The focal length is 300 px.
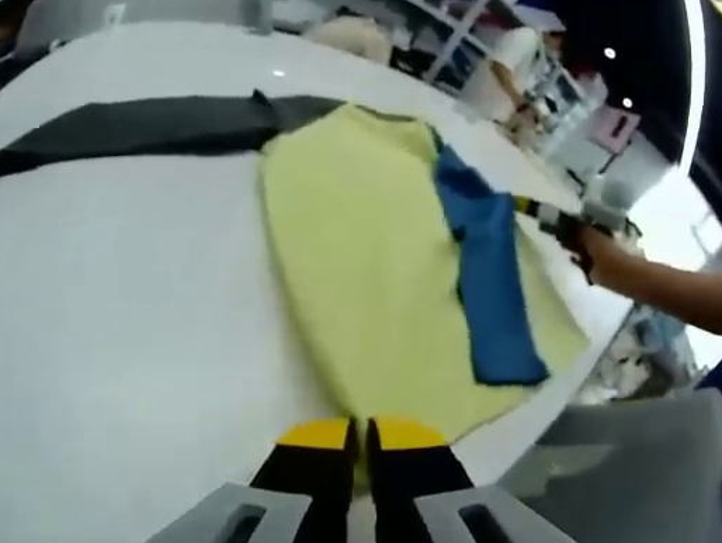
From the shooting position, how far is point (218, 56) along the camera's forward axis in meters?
0.425

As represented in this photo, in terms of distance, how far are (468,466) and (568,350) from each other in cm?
23.1

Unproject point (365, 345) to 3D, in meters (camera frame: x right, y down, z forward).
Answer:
(0.003, 0.042, 0.167)

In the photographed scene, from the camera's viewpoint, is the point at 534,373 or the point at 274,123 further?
the point at 274,123

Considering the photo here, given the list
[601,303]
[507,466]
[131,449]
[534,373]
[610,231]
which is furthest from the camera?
[601,303]

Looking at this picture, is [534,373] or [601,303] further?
[601,303]

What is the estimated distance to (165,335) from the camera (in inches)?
4.87

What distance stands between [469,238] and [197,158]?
0.271 meters

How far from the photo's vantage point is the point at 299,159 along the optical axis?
0.256m

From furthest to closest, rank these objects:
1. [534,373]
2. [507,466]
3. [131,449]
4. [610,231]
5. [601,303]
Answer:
[601,303]
[610,231]
[534,373]
[507,466]
[131,449]

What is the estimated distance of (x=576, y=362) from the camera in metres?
0.283

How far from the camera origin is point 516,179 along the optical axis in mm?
729

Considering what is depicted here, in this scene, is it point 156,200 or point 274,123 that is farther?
point 274,123

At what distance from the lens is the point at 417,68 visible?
2.287 meters

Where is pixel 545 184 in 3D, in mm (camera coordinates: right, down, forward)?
(778, -375, 1049)

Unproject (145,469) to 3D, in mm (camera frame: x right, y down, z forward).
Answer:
(-93, 83, 81)

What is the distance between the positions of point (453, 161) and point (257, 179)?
0.957 feet

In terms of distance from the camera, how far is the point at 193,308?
0.460 ft

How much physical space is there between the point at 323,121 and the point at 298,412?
317 millimetres

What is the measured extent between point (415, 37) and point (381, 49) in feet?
5.365

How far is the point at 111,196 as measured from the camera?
15.2 cm

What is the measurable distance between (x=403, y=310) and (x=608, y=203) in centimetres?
31.9

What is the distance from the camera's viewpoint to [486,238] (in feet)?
0.974
